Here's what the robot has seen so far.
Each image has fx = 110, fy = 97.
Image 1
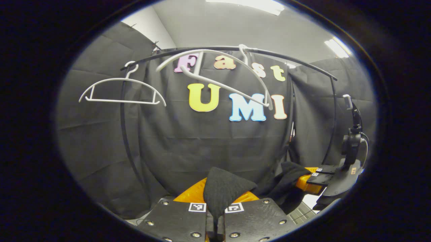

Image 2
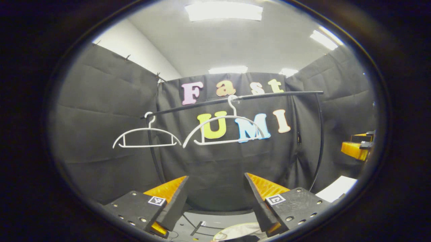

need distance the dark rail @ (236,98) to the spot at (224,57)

About 2.472 m, straight-line.

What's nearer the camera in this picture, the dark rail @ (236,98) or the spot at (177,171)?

The dark rail @ (236,98) is nearer the lens.

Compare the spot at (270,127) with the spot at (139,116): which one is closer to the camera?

Looks like the spot at (139,116).

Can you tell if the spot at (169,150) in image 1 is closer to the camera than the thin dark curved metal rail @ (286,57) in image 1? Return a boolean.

False

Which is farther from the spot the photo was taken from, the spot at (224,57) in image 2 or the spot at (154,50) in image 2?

The spot at (224,57) in image 2, it's more distant.

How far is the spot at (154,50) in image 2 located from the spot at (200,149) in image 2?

Around 2.444 m.

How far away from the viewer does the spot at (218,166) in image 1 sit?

I'd say 0.911 m.

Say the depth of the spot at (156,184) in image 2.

0.856 m, roughly.

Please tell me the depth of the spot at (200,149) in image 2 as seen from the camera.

Maybe 1.090 m.

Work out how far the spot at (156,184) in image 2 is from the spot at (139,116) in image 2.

Around 0.850 m, point to point.

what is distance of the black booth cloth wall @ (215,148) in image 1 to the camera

Its depth is about 0.934 m.

